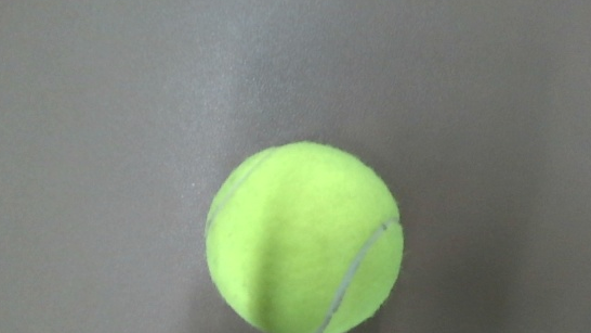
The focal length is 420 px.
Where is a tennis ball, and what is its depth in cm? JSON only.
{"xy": [304, 229], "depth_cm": 12.2}
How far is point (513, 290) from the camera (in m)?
0.171
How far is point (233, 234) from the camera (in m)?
0.127
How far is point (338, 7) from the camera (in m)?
0.165
